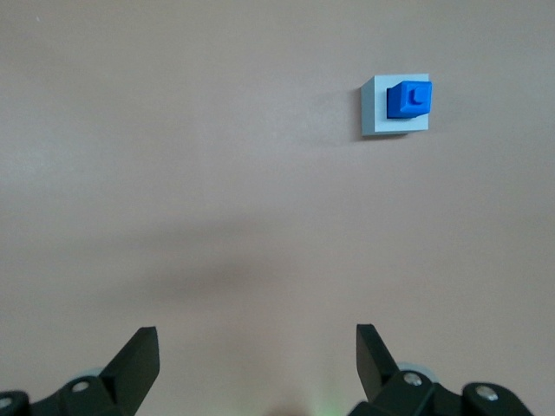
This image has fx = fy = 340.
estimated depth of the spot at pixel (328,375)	26.8 inches
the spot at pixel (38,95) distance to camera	23.5 inches
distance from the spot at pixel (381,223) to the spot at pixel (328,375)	13.0 inches
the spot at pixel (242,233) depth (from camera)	25.2 inches
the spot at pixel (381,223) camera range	25.6 inches
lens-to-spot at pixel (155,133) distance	24.1 inches
